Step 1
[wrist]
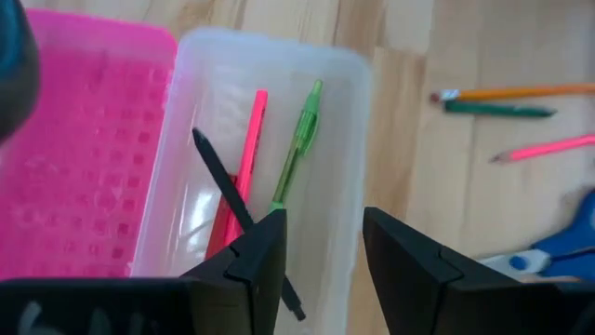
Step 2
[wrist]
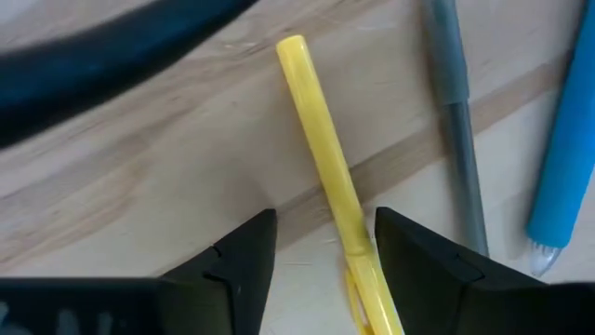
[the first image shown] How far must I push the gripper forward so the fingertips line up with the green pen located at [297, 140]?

0.122 m

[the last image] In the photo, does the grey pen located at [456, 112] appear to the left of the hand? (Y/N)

N

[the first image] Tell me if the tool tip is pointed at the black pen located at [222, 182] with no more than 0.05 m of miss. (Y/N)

N

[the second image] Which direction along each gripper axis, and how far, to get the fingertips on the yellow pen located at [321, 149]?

left by 0.003 m, then up by 0.028 m, then back by 0.000 m

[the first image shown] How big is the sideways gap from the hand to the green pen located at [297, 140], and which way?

left by 0.012 m

